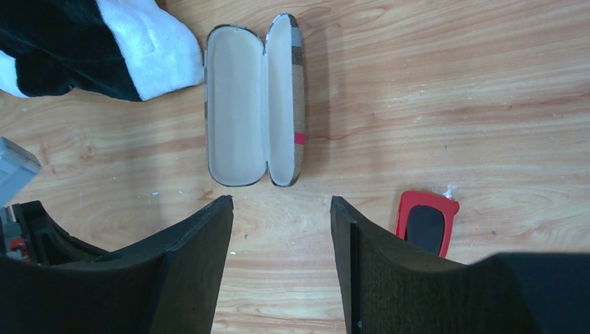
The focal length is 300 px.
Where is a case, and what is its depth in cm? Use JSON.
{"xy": [254, 90], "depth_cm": 30.9}
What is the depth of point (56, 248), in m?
0.222
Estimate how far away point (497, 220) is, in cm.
24.9
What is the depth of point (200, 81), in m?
0.333
